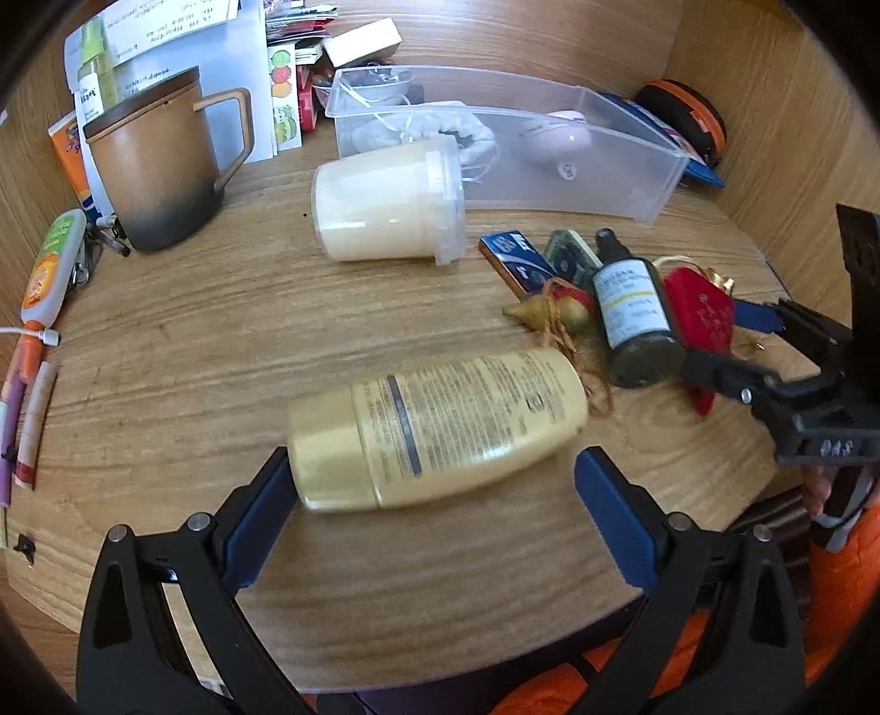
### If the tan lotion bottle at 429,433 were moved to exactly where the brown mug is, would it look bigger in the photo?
No.

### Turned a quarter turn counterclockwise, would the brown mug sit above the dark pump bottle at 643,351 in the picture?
No.

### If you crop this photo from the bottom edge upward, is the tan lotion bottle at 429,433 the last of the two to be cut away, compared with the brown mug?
No.

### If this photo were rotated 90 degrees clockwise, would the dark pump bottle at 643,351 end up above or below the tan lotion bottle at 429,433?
Below.

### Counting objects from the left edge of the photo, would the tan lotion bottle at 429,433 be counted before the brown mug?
No.

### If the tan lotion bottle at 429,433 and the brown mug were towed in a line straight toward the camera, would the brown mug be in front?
No.

